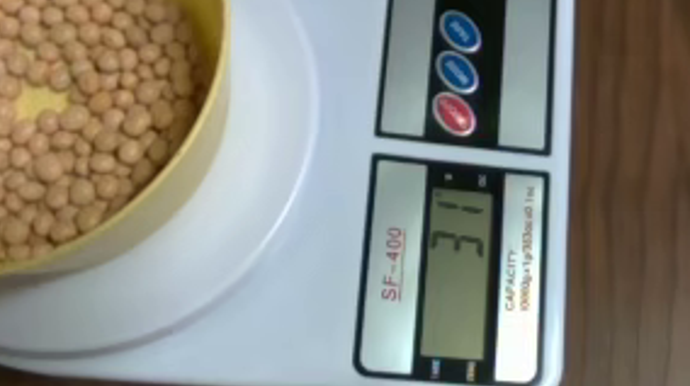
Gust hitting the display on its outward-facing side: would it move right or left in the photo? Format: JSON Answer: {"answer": "left"}
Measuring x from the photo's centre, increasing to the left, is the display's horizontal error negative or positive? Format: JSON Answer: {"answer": "negative"}
